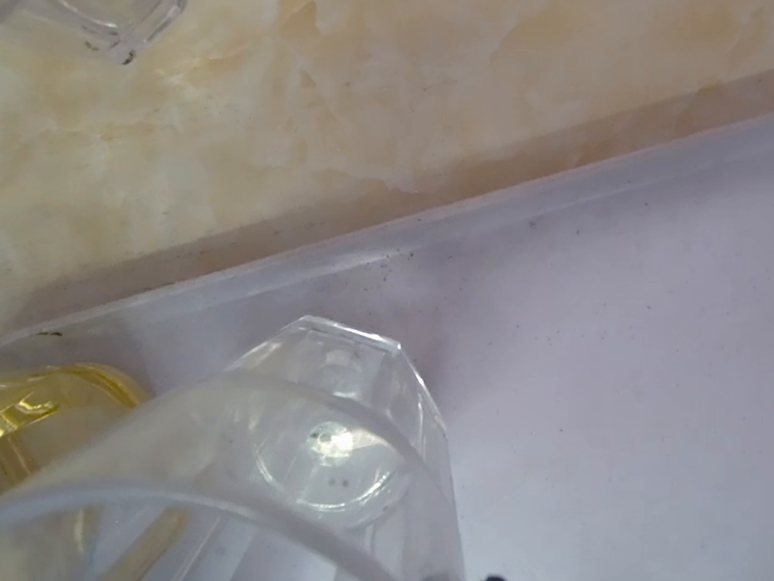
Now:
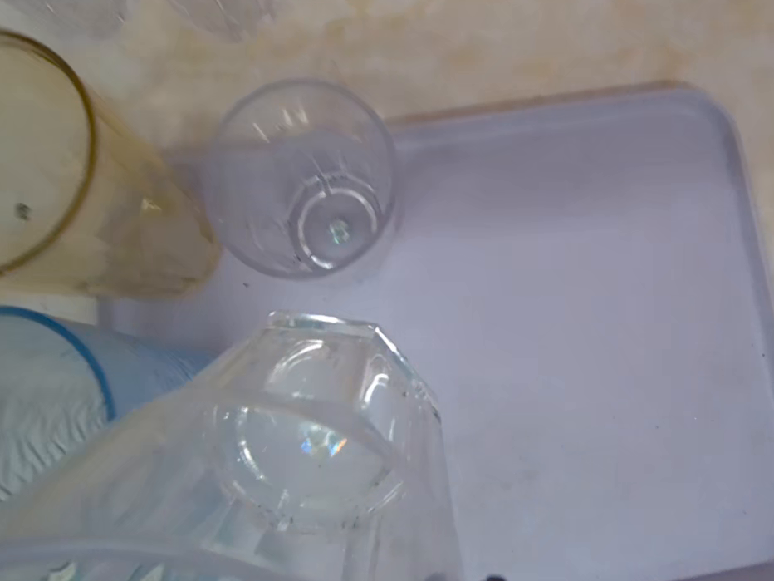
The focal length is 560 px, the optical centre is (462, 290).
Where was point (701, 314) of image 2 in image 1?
out of view
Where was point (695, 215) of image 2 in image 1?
out of view
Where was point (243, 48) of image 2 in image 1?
[143, 74]
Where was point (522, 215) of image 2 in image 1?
[693, 338]
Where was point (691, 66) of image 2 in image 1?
out of view
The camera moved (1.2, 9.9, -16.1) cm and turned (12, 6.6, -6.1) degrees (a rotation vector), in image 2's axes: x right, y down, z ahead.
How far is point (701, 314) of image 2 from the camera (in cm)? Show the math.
Match in image 1: out of view, so can't triangulate
Depth ≈ 33.0 cm
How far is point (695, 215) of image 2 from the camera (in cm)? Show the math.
Match in image 1: out of view, so can't triangulate
Depth ≈ 33.8 cm
